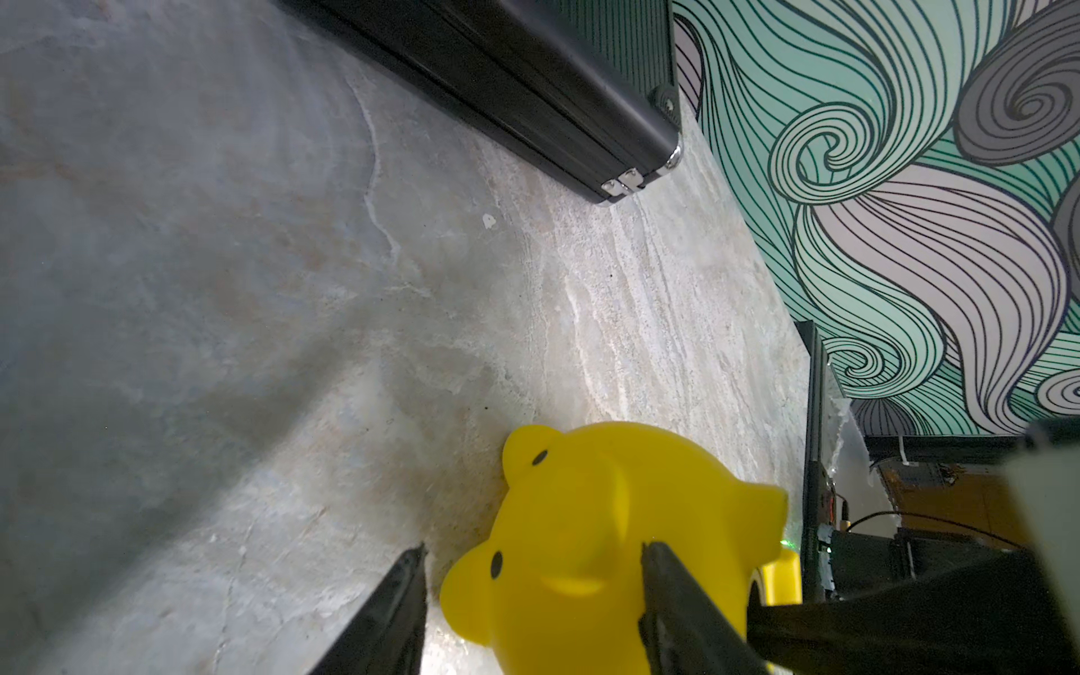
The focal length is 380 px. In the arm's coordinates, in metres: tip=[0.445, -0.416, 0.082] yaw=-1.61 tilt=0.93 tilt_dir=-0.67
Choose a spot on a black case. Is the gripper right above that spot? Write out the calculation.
Black case: pixel (557, 73)
Spot straight below the gripper: (418, 516)
Offset right in the picture ≈ 0.030 m
Offset up in the picture ≈ 0.179 m
Picture right, in the arm's axes = (cos(yaw), sin(yaw)) = (cos(-1.61), sin(-1.61)) = (-0.039, -0.999)
Picture up, in the arm's axes = (-sin(yaw), cos(yaw)) = (0.999, -0.039)
Move = offset right · picture right + offset up · picture up = 0.030 · (-0.039, -0.999) + 0.179 · (0.999, -0.039) = (0.178, -0.037) m
New position = tip + move = (0.445, -0.416) + (0.178, -0.037) = (0.623, -0.453) m
Length of the move = √(0.178² + (-0.037)²) = 0.182 m
Lined up (within 0.02 m)? 0.182 ≥ 0.02, so no
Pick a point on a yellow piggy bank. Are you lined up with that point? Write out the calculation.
Yellow piggy bank: pixel (613, 486)
Spot straight below the gripper: (418, 516)
Offset right in the picture ≈ 0.027 m
Offset up in the picture ≈ 0.015 m
Picture right, in the arm's axes = (cos(yaw), sin(yaw)) = (cos(-1.61), sin(-1.61)) = (-0.039, -0.999)
Picture up, in the arm's axes = (-sin(yaw), cos(yaw)) = (0.999, -0.039)
Move = offset right · picture right + offset up · picture up = 0.027 · (-0.039, -0.999) + 0.015 · (0.999, -0.039) = (0.014, -0.028) m
New position = tip + move = (0.445, -0.416) + (0.014, -0.028) = (0.459, -0.444) m
Length of the move = √(0.014² + (-0.028)²) = 0.031 m
Lined up (within 0.02 m)? 0.031 ≥ 0.02, so no
